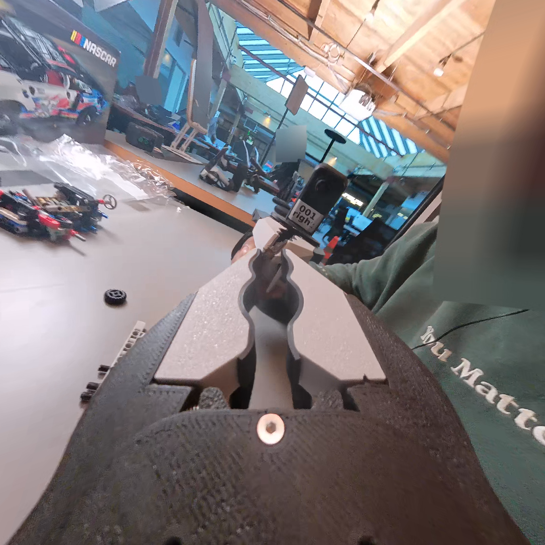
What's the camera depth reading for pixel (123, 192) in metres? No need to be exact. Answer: The camera sees pixel (123, 192) at a depth of 0.47 m.
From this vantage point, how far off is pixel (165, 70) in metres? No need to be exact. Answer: Pixel (165, 70) has a depth from the camera of 5.00 m.
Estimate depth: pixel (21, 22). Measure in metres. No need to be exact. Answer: Relative to the camera, pixel (21, 22) sits at a depth of 0.36 m.
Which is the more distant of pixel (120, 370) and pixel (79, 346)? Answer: Out of pixel (120, 370) and pixel (79, 346), the one further from the camera is pixel (79, 346).
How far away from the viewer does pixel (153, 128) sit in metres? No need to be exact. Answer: Pixel (153, 128) lies at roughly 3.12 m from the camera.
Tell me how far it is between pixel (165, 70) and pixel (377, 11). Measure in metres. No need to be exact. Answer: The distance from pixel (165, 70) to pixel (377, 11) is 4.27 m.
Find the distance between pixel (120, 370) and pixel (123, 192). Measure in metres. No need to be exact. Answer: The distance of pixel (120, 370) from pixel (123, 192) is about 0.52 m.
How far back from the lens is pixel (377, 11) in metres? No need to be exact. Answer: In this image, the depth of pixel (377, 11) is roughly 3.21 m.
